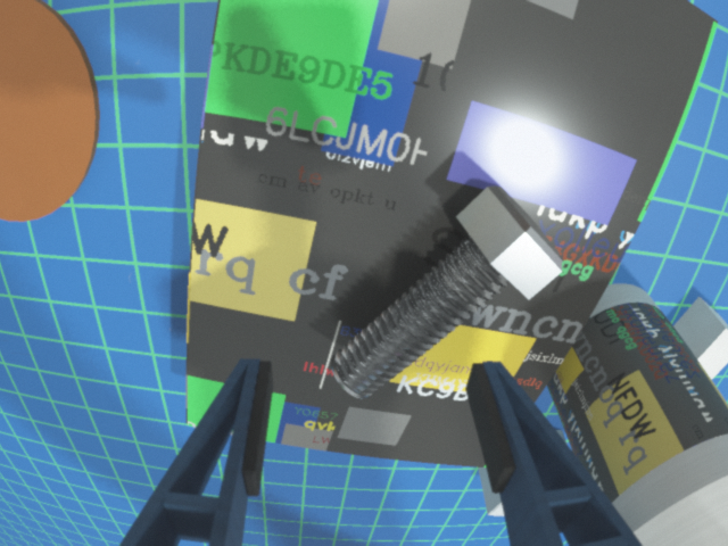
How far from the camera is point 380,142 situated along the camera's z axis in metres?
0.133

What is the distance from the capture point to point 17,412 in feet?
0.798

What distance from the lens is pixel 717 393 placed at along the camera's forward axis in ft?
0.466

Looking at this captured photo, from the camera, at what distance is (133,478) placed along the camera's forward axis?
0.913ft

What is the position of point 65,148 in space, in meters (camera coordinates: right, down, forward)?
(-0.115, -0.049, 0.151)

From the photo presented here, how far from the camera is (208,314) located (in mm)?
165

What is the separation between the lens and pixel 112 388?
0.747 feet

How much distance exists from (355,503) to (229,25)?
289mm

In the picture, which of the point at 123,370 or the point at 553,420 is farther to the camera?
the point at 553,420

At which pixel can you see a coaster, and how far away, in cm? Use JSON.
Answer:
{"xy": [8, 107], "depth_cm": 13.9}

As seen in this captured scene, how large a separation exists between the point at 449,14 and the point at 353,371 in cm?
11.3

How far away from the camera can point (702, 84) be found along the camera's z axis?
14.9 centimetres

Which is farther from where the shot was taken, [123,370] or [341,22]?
[123,370]

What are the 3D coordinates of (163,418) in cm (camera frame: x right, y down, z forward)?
(-11.3, 8.3, 24.1)

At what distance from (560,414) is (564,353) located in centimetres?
3.2

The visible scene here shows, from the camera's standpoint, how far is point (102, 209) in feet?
0.560

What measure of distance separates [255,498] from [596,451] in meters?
0.226

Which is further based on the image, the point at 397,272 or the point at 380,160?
the point at 397,272

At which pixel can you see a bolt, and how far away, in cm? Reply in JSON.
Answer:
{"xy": [451, 291], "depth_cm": 13.6}

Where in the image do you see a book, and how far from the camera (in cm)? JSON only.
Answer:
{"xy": [386, 176], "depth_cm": 13.9}

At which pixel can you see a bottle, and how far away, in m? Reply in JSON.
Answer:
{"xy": [658, 429], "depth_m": 0.136}

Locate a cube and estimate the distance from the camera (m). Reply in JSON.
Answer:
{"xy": [708, 337], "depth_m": 0.193}
